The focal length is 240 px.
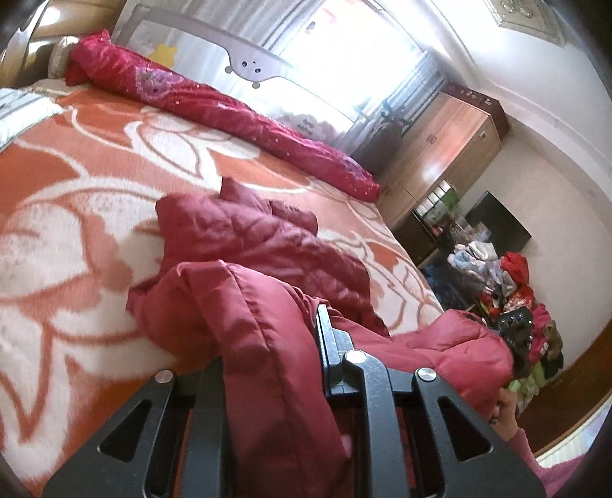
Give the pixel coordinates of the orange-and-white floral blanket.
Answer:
(77, 199)

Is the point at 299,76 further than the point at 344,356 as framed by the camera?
Yes

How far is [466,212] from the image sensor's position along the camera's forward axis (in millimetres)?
2030

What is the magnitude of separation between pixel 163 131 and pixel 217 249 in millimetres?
562

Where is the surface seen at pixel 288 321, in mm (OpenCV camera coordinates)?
(-2, 27, 88)

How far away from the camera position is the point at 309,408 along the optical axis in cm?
6.1

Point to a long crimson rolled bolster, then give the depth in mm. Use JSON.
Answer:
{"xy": [214, 111], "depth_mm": 796}

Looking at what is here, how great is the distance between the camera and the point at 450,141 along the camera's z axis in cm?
178.0

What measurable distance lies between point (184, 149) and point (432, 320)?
95.8cm

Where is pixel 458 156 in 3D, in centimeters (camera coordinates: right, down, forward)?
(156.5, -89.4, 172.2)

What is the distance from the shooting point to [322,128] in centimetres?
149.9

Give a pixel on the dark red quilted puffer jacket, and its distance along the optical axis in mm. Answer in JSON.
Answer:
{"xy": [245, 245], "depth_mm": 333}

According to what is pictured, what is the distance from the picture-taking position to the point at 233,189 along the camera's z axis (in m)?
0.49

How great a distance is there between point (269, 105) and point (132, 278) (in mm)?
1472

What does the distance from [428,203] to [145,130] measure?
227.2cm

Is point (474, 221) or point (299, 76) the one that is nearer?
point (299, 76)

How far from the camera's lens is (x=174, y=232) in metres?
0.30

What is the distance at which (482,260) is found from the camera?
1.39 m

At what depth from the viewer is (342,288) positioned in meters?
0.42

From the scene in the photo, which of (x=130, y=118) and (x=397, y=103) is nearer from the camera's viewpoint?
(x=130, y=118)
